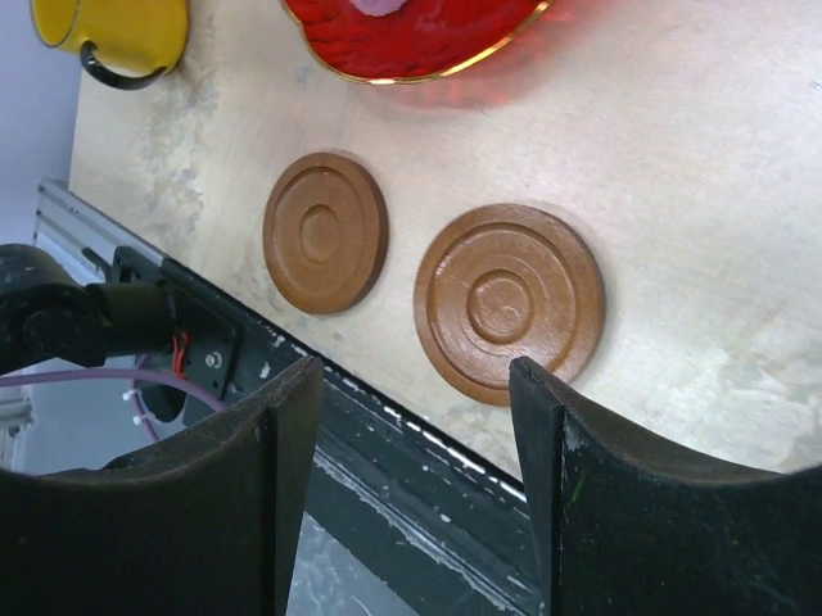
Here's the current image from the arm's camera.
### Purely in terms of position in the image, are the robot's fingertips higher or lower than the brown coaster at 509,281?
lower

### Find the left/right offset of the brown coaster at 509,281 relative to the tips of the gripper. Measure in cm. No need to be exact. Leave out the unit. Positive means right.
+5

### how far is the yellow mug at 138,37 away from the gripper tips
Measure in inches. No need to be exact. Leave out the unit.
16

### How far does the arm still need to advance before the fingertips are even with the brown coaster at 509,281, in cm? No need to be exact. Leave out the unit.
10

